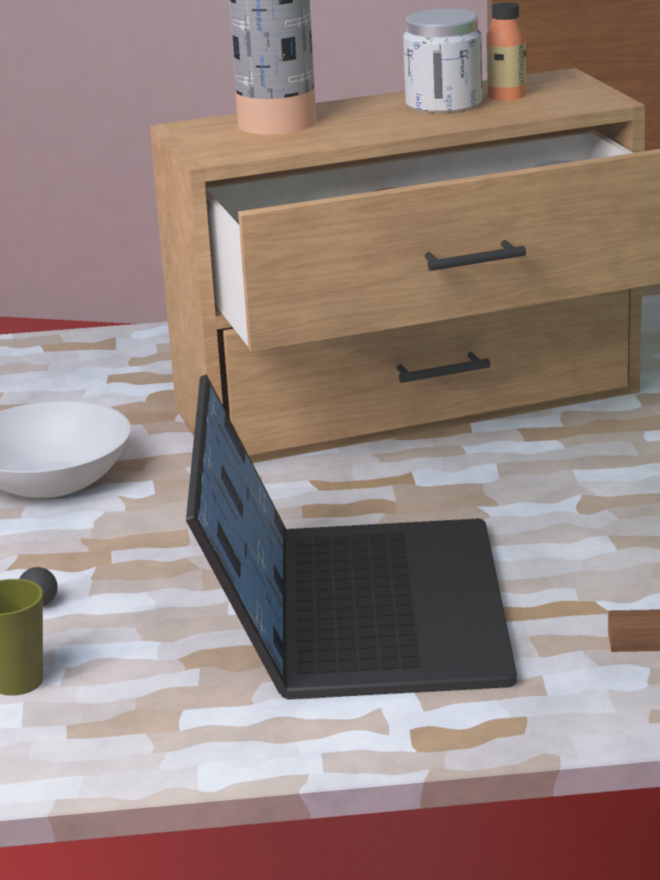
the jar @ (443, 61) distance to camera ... 2.16 meters.
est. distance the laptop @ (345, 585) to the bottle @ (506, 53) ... 0.67 meters.
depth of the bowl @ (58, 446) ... 2.24 meters.
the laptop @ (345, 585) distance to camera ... 1.92 meters.
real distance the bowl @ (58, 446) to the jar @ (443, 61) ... 0.61 meters.
